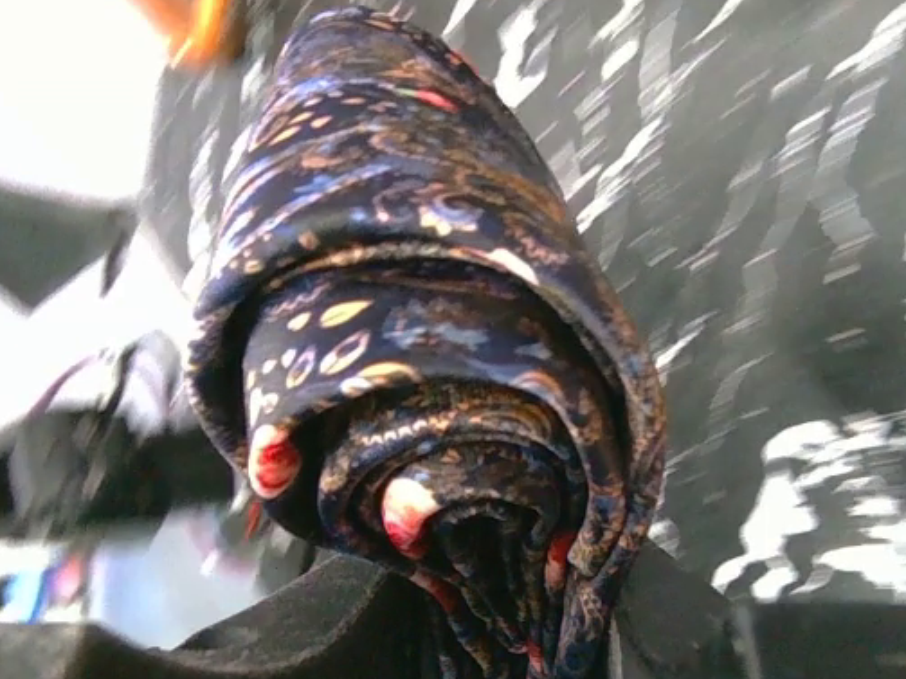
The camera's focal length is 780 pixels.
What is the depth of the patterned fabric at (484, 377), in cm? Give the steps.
Physical span ≈ 4.6 cm
Endpoints: (296, 533), (604, 278)
Span in the image = √((604 - 296)² + (533 - 278)²) = 400 px
Depth = focal length × physical span / span in the image = 780 × 4.6 / 400 = 9.0 cm
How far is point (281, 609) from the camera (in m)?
0.083
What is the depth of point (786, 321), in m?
0.239
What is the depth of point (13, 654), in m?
0.032
